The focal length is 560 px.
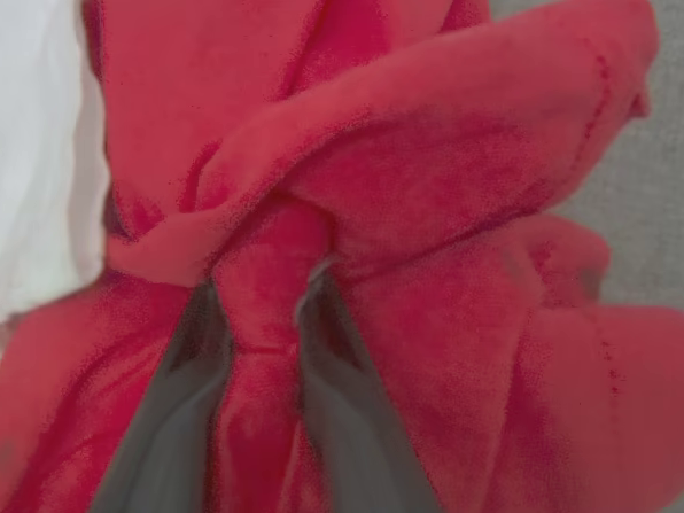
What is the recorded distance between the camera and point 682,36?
174 mm

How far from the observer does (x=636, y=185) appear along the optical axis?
16.1 centimetres

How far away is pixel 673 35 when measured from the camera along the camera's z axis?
0.17 metres

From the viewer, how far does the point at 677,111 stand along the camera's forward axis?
16.6cm

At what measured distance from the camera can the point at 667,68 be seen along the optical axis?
0.17 metres

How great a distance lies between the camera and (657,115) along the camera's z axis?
16.6 cm
